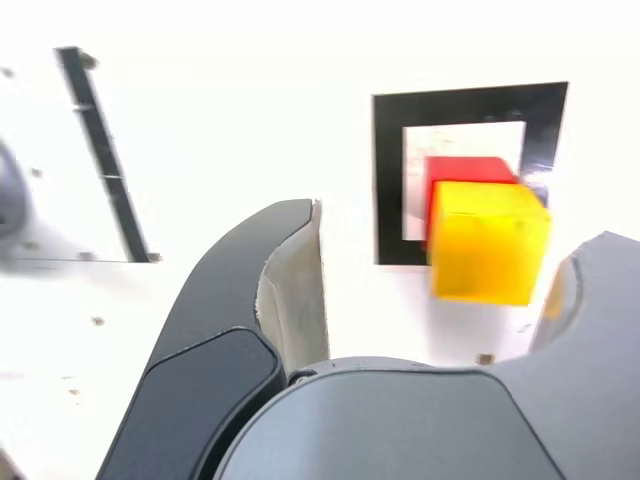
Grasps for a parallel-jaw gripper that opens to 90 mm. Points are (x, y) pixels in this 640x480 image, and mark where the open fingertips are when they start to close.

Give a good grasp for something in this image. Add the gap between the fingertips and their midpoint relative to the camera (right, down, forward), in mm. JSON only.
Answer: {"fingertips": [[405, 229], [553, 230]], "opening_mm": 65, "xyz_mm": [74, -5, 182]}

